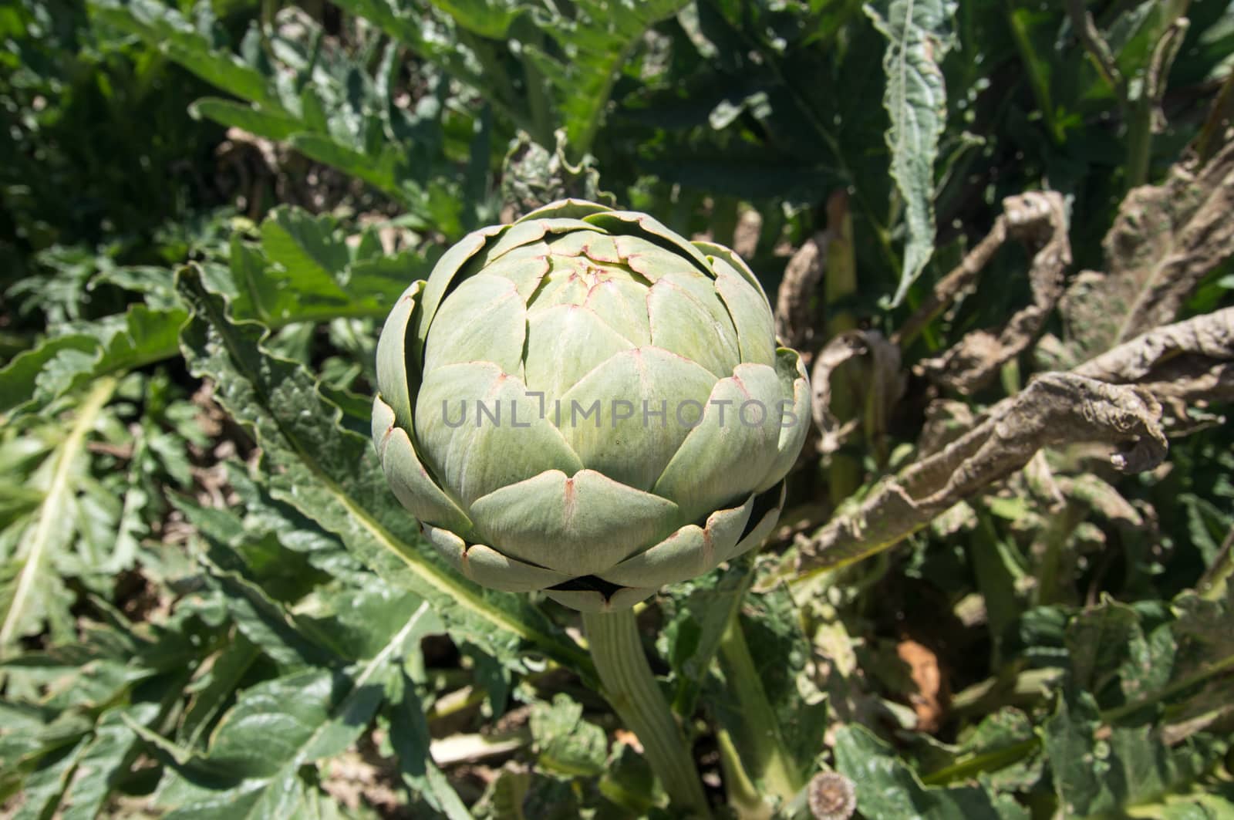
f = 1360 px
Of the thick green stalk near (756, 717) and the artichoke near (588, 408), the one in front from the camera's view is the artichoke.
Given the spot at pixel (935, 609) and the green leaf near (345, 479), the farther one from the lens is the spot at pixel (935, 609).
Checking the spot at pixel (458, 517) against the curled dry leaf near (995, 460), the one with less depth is the spot at pixel (458, 517).
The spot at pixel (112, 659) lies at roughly 50 cm from the camera.
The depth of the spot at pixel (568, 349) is 31 cm.
